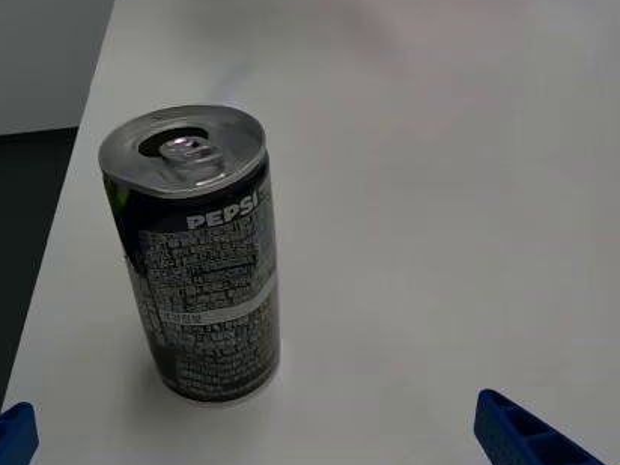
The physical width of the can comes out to 49 millimeters.
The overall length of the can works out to 109 millimeters.
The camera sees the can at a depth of 177 millimeters.
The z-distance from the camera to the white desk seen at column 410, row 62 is 451 millimeters.
